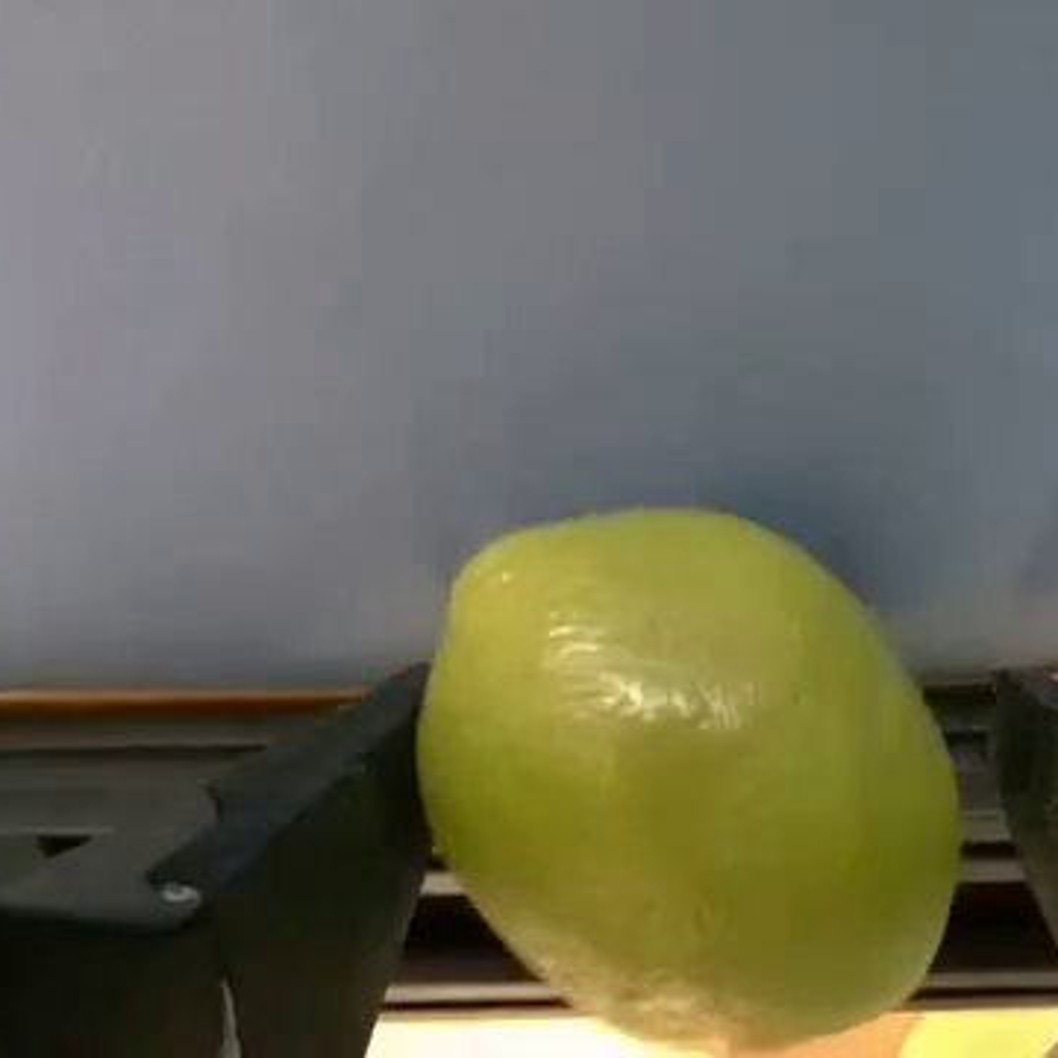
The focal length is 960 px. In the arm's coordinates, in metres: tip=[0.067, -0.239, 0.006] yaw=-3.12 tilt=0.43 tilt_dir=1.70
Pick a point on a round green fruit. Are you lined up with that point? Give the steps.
Round green fruit: pixel (686, 780)
Where the gripper would land: (693, 707)
Offset right in the image: about -0.004 m
Offset up in the image: about 0.018 m, after correcting for the viewing angle (in raw pixels, the point is below the landing spot)
Image right, in the arm's axes = (cos(yaw), sin(yaw)) = (cos(-3.12), sin(-3.12)) = (-1.000, -0.022)
Image up, in the arm's axes = (-sin(yaw), cos(yaw)) = (0.022, -1.000)
Move = offset right * image right + offset up * image up = -0.004 * (-1.000, -0.022) + 0.018 * (0.022, -1.000) = (0.004, -0.018) m
Goal = tip + move = (0.067, -0.239) + (0.004, -0.018) = (0.071, -0.257) m
Distance to move = sqrt(0.004^2 + (-0.018)^2) = 0.018 m
Lined up (within 0.02 m)? 0.018 < 0.02, so yes
